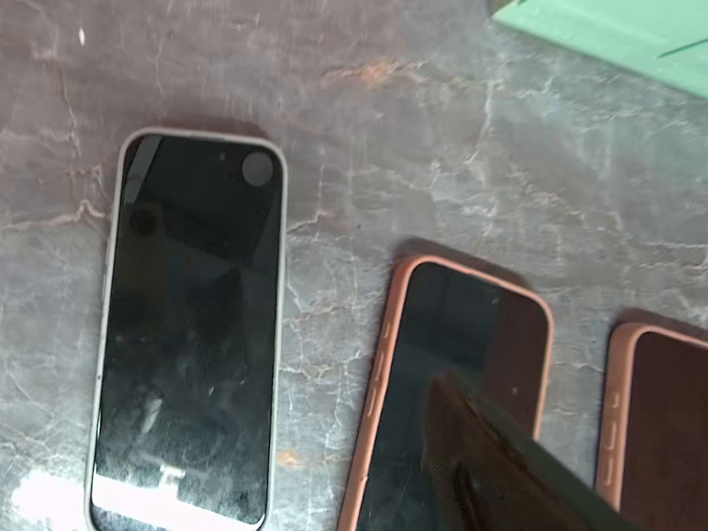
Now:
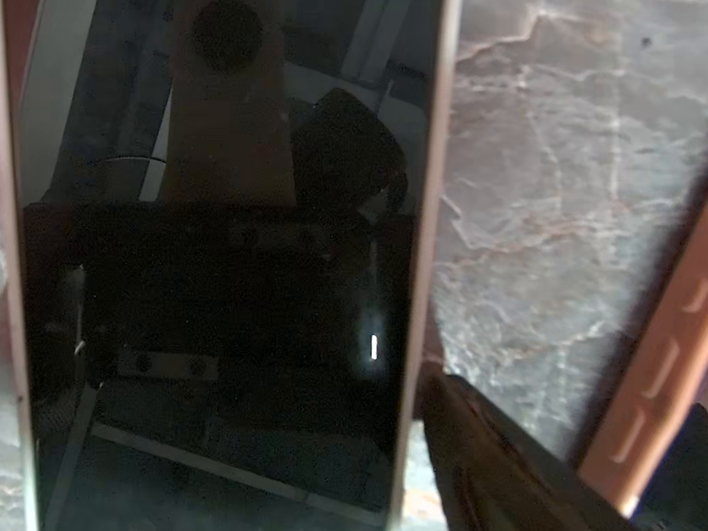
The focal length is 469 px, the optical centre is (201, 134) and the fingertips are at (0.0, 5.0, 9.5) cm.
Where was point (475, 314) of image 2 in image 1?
[306, 346]
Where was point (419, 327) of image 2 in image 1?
[279, 353]
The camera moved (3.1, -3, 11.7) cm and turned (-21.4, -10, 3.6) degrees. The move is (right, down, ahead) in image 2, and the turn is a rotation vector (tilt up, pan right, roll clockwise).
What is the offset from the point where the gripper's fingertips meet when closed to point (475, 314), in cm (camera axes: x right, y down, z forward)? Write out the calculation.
Same point in image 1: (306, 346)
Lens distortion: small, but non-square pixels can throw off triangulation
Depth ~ 9.2 cm
Right of the camera ~ 5.4 cm
Down from the camera ~ 3.3 cm
Offset = (right, down, depth) - fingertips = (5.4, 3.3, 9.2) - (0.0, 5.0, 9.5) = (5.4, -1.7, -0.3) cm
Between the fingers? no
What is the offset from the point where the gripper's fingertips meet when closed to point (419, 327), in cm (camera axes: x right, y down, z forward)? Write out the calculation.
Same point in image 1: (279, 353)
Lens distortion: small, but non-square pixels can throw off triangulation
Depth ~ 8.6 cm
Right of the camera ~ 4.0 cm
Down from the camera ~ 3.3 cm
Offset = (right, down, depth) - fingertips = (4.0, 3.3, 8.6) - (0.0, 5.0, 9.5) = (4.0, -1.7, -0.9) cm
Between the fingers? no
